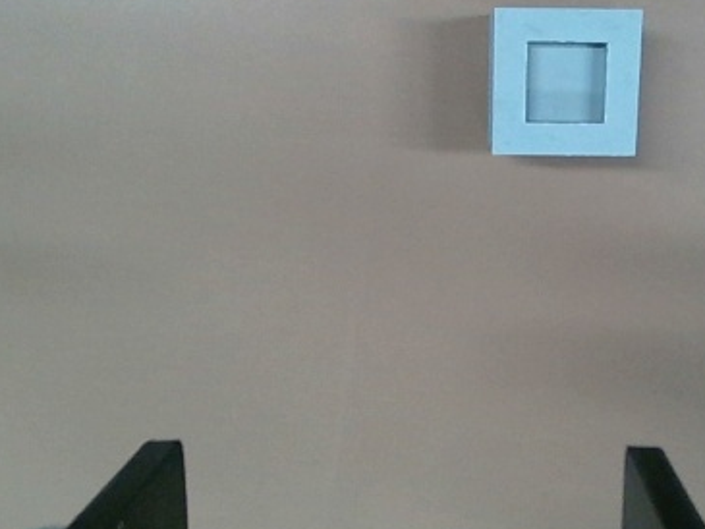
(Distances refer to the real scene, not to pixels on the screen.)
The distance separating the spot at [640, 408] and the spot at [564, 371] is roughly 67 millimeters.
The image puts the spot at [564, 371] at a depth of 564 millimeters.
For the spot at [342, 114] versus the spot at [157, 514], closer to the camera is the spot at [157, 514].
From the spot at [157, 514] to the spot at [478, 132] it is 426 millimeters.
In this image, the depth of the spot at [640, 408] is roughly 565 millimeters.
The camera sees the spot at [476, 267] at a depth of 550 millimeters.
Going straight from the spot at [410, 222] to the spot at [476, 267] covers 59 millimeters.
